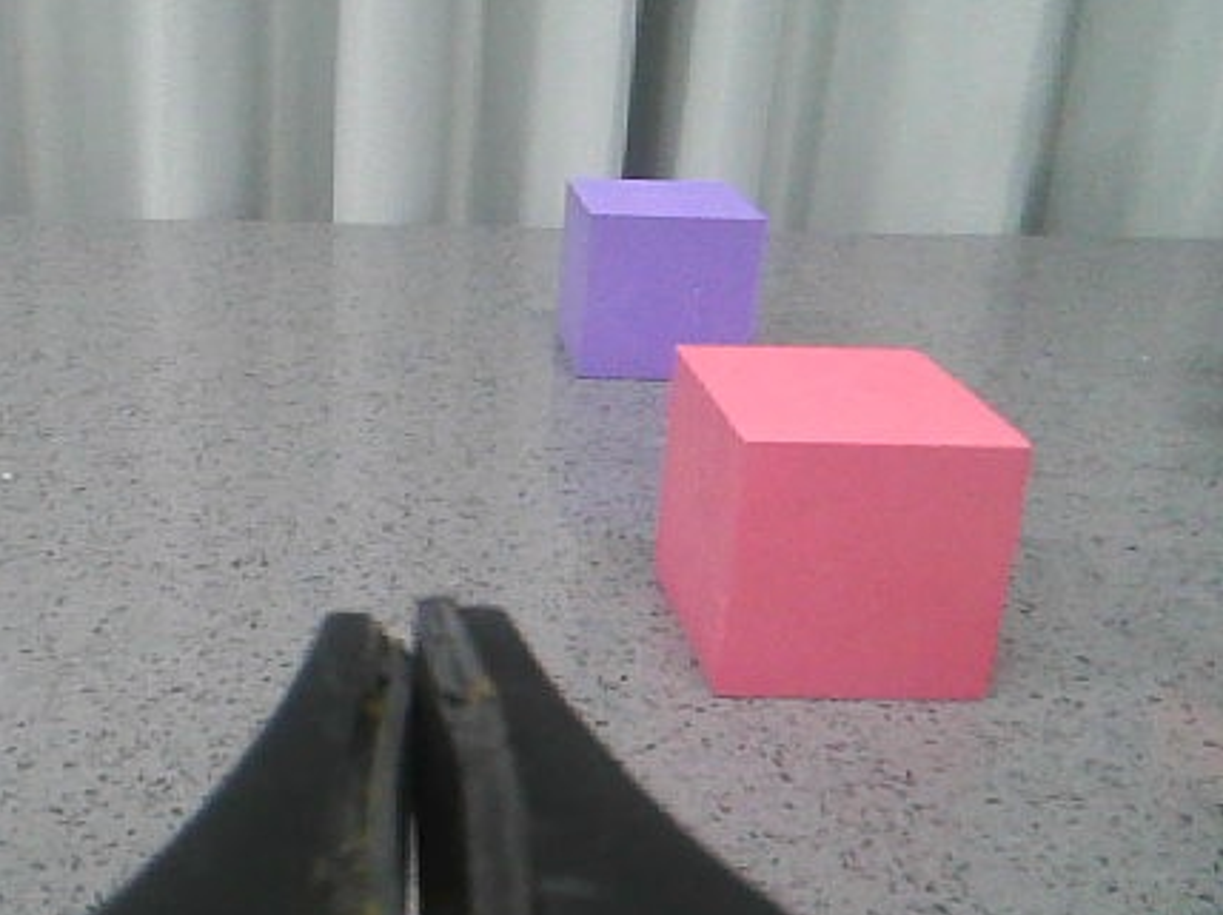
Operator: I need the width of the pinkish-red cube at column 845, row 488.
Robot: The pinkish-red cube at column 845, row 488: about 8.3cm.
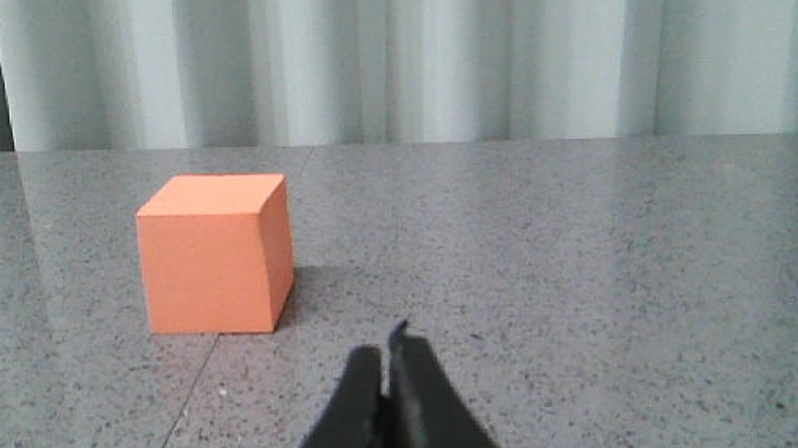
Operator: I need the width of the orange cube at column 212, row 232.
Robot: The orange cube at column 212, row 232: about 7.9cm.
